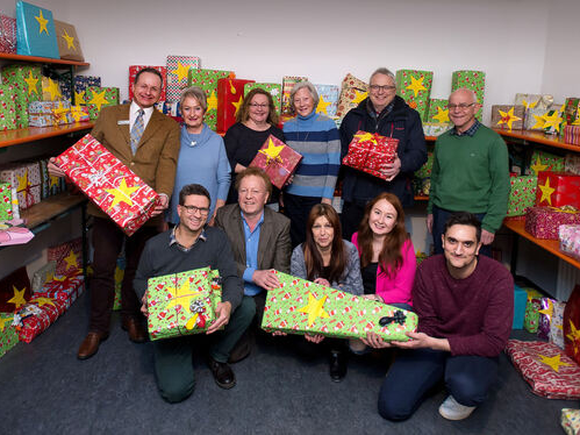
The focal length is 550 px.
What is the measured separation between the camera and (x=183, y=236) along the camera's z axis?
117 inches

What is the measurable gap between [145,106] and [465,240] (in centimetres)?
200

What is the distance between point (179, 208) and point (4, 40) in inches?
63.0

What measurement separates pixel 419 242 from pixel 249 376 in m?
2.59

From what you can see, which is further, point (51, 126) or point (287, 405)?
point (51, 126)

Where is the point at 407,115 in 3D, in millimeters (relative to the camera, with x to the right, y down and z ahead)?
(757, -656, 3585)

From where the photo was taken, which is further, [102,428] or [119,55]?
[119,55]

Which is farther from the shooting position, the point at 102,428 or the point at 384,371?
the point at 384,371

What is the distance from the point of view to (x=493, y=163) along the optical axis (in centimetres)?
344

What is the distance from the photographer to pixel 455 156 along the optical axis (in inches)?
139

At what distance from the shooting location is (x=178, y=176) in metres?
3.47

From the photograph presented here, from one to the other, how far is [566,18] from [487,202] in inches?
75.0

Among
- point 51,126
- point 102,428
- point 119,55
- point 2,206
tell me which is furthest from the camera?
point 119,55

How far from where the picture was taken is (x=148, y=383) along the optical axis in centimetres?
301

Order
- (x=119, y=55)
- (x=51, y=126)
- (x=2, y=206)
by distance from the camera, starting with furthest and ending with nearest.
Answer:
1. (x=119, y=55)
2. (x=51, y=126)
3. (x=2, y=206)

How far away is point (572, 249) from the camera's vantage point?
294 cm

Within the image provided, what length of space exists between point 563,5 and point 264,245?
10.4 ft

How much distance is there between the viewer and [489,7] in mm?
4794

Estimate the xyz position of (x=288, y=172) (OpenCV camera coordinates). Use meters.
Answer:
(-0.01, -0.28, 3.45)

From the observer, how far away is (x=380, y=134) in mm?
3598

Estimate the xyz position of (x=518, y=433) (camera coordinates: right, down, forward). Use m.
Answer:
(1.09, 1.02, 2.65)

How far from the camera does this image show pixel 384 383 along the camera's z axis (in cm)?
283

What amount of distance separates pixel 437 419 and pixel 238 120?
2.26m
